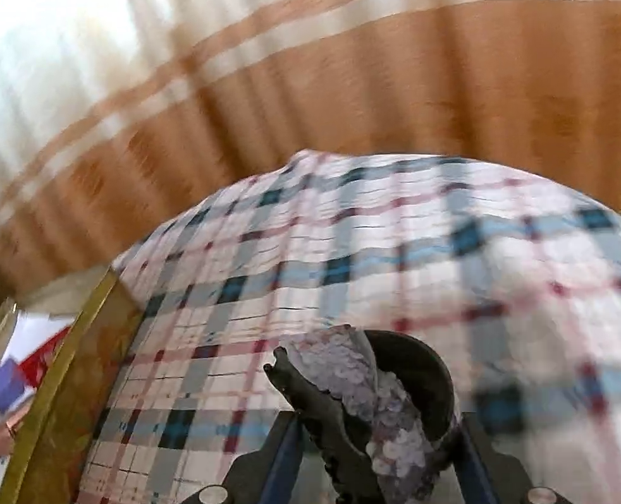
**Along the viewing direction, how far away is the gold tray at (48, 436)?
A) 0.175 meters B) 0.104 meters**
A)

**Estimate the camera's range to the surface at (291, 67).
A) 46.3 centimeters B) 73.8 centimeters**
A)

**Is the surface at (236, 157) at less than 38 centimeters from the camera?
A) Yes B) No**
B)

